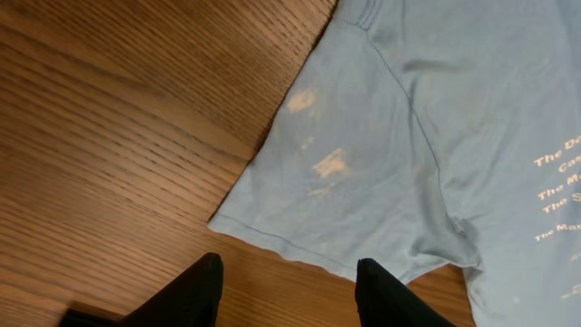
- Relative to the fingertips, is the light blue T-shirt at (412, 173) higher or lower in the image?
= higher
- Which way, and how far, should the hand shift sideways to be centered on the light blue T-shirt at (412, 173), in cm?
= right: 9.5
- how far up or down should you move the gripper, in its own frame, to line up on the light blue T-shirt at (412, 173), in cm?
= down: 3.5
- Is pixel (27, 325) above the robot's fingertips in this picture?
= no
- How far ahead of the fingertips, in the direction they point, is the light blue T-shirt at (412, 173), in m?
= 0.133
